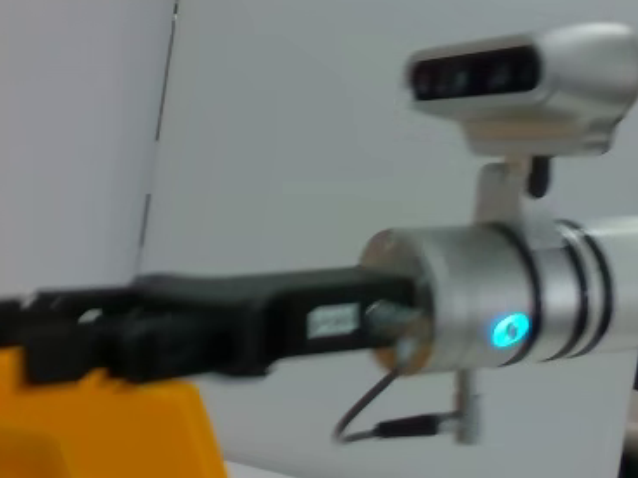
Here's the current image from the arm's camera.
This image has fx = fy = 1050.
Prompt: Need depth of point <262, 70> from the camera. In millimeters, please. No need to be exact. Reply in plain English.
Response: It's roughly 846 mm from the lens.

Prompt: If you measured from the camera, would point <191, 9> or point <11, 101> be closer? Reply in plain English.
Response: Point <11, 101> is nearer.

Prompt: Would you say point <248, 449> lies more than 400 mm from where the camera is? (Y/N)
Response: Y

Prompt: Tell me how far into the scene point <352, 449> sits, measured from the camera. In millimeters, please. No need to be exact. Reply in plain English.
Response: That's 847 mm.

Prompt: How far off is point <191, 9> from point <316, 229>? In millimeters, please. No need to be exact. Reply in plain English.
Response: Approximately 207 mm.

